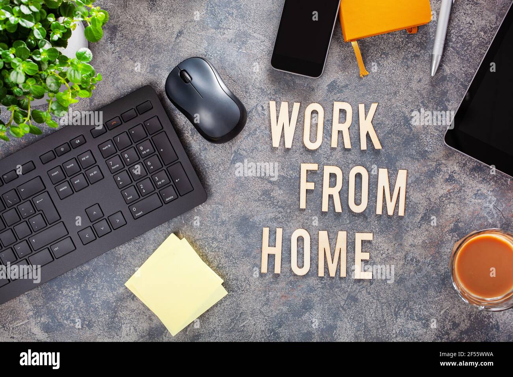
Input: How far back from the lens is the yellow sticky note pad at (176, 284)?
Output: Estimated at 52.2 cm.
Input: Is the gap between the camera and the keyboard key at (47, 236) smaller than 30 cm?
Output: No.
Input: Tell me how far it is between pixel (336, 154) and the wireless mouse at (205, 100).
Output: ~14.8 cm
